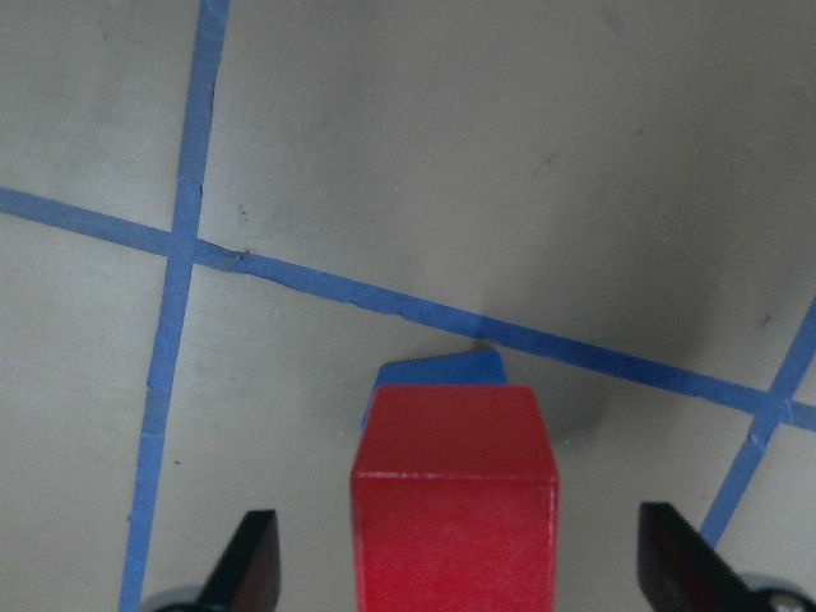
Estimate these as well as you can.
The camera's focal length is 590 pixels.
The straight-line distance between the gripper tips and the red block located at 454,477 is 1.3 inches.
